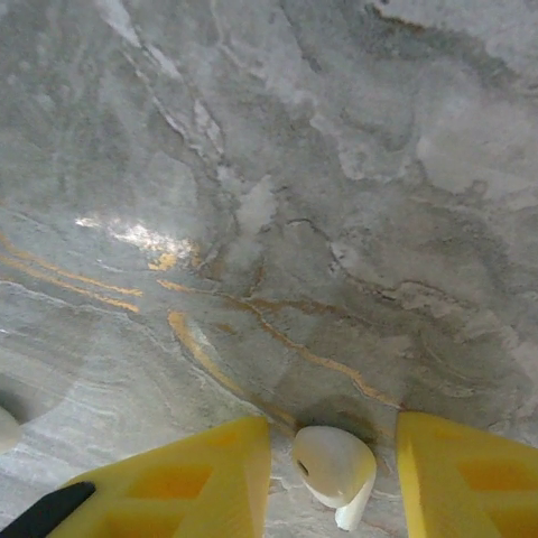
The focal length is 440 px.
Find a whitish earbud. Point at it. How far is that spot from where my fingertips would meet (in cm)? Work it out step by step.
Where the fingertips would meet: at (334, 435), depth ≈ 9.3 cm
Whitish earbud: at (334, 462), depth ≈ 8.6 cm
Forward = object depth - fingertip depth = 8.6 - 9.3 = -0.7 cm
Right of the fingertips ≈ 0.0 cm
Down from the fingertips ≈ 0.3 cm
Total distance = √(forward² + right² + down²) = √((-0.7)² + 0.0² + 0.3²) = 0.8 cm
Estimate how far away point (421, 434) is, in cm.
7.9
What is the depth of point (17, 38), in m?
0.059
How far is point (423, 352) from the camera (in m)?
0.083
